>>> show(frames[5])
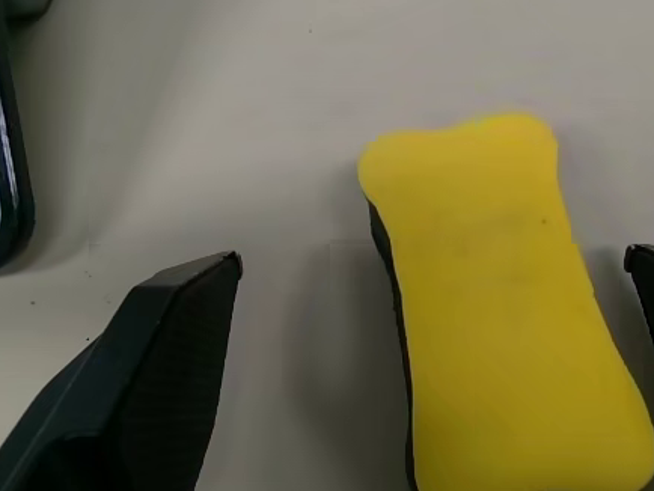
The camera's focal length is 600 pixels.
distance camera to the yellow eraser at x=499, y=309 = 0.094 m
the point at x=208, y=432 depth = 0.087 m
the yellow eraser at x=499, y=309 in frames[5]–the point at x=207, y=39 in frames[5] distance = 0.108 m
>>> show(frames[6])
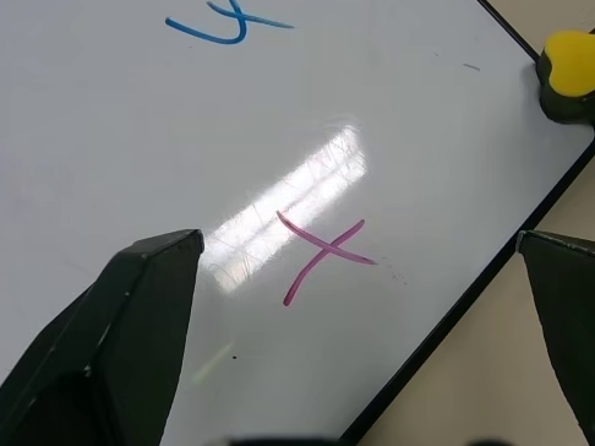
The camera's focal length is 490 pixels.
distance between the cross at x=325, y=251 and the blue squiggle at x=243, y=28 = 0.092 m
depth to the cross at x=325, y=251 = 0.158 m
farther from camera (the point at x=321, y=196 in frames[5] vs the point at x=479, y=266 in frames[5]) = the point at x=321, y=196 in frames[5]
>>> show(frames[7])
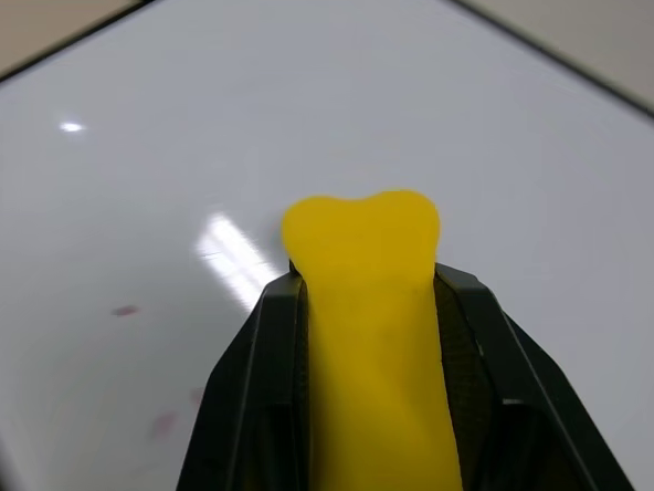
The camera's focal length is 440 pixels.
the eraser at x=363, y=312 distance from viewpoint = 0.089 m
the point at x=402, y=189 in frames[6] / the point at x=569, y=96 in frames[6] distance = 0.092 m
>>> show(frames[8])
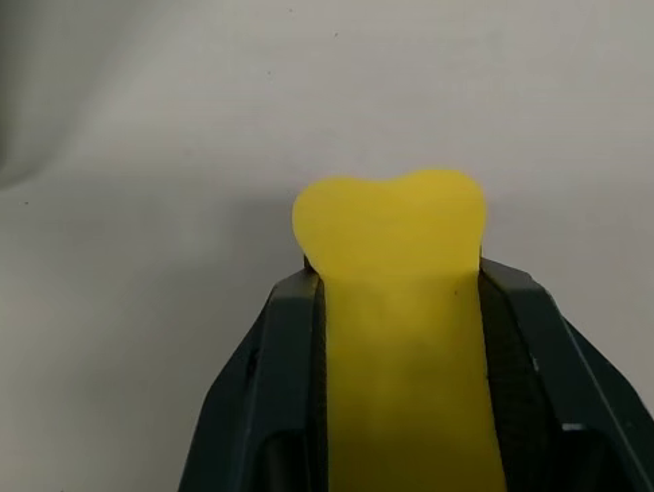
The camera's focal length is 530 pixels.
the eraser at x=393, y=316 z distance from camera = 0.087 m
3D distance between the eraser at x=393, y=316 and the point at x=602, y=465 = 0.036 m
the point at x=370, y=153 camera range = 0.164 m
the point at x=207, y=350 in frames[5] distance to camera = 0.087 m
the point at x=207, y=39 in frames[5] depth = 0.157 m
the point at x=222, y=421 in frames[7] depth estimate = 0.061 m
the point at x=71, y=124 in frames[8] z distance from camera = 0.158 m
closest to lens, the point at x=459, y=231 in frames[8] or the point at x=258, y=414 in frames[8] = the point at x=258, y=414 in frames[8]
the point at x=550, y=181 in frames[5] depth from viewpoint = 0.104 m
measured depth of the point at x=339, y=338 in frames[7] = 0.087 m
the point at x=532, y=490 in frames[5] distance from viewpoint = 0.082 m
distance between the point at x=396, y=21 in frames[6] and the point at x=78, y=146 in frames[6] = 0.140 m
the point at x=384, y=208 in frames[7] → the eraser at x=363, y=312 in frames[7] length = 0.026 m
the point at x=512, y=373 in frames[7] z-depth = 0.065 m
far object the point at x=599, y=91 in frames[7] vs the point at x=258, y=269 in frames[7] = the point at x=599, y=91 in frames[7]
